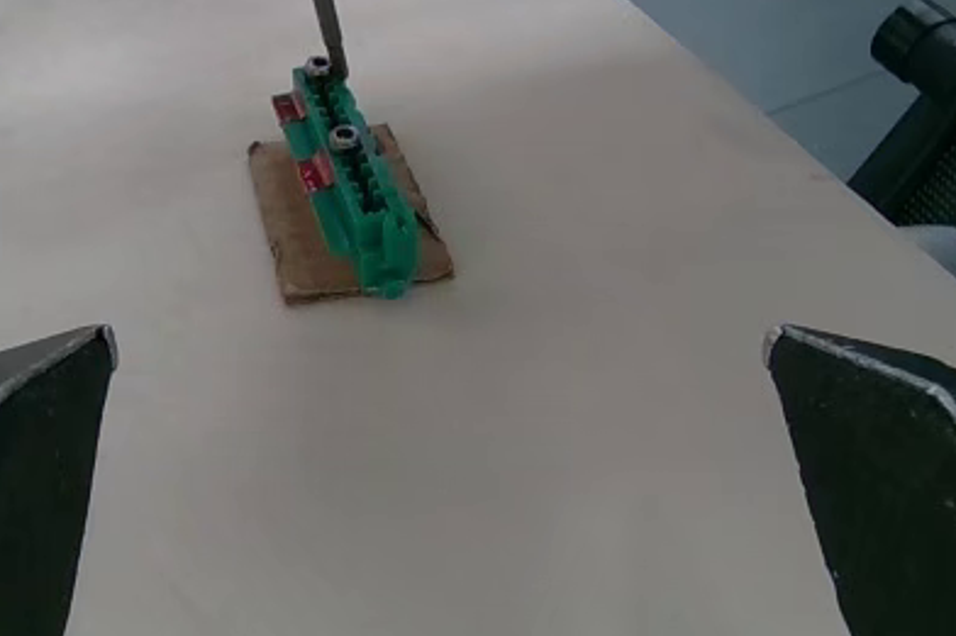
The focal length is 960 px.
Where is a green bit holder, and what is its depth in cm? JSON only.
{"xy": [364, 215], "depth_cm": 14.6}
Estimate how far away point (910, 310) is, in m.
0.153
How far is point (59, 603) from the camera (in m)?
0.082
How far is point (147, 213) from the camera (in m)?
0.172
